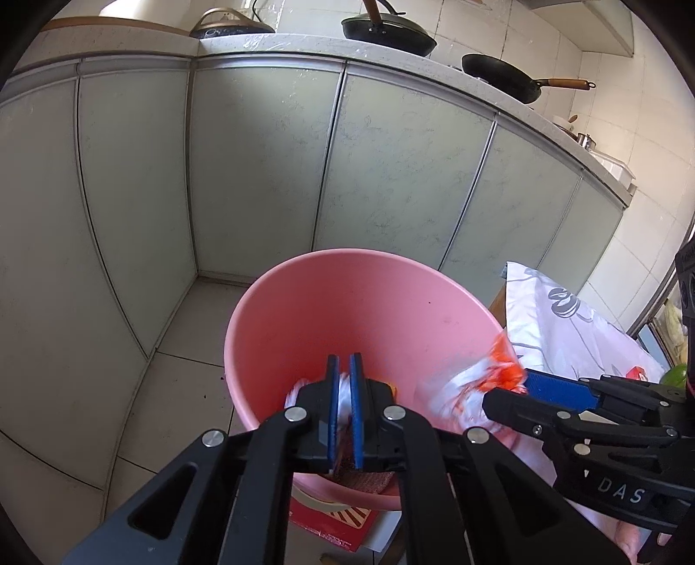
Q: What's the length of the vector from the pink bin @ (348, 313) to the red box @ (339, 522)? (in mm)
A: 266 millimetres
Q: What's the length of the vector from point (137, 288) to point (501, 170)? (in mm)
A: 957 millimetres
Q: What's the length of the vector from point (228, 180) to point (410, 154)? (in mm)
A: 470 millimetres
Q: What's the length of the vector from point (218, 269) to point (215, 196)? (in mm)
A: 253 millimetres
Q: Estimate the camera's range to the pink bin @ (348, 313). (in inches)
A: 11.4 inches
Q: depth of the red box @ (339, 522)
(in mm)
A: 245 millimetres
